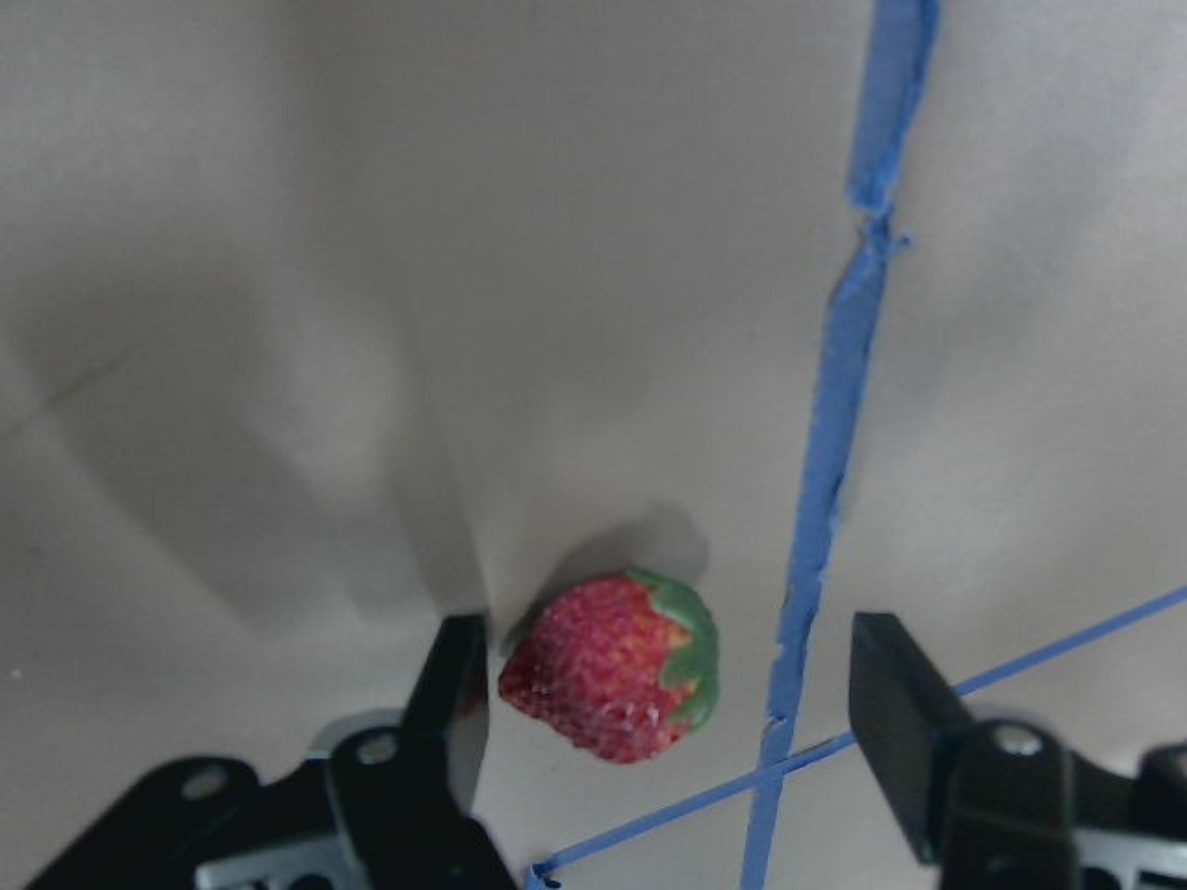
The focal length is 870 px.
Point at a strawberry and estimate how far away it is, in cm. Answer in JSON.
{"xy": [616, 662], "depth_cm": 13.6}
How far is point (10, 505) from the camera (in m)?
0.102
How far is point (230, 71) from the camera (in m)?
0.082
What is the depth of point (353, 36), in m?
0.084
